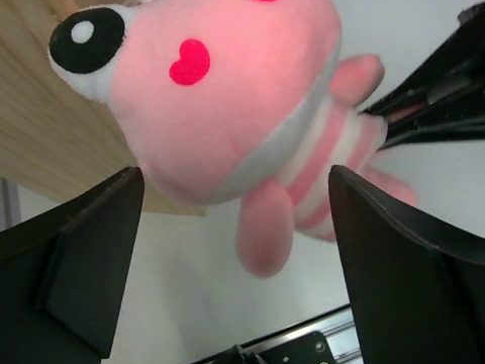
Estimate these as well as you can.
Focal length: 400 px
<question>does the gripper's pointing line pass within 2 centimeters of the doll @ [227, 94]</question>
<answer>Nope.</answer>
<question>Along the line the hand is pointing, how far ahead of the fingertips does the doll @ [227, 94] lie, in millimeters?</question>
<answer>About 13 millimeters.</answer>
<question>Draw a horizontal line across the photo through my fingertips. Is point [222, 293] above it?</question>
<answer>Nope.</answer>
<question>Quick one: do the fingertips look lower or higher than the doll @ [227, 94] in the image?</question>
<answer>Lower.</answer>
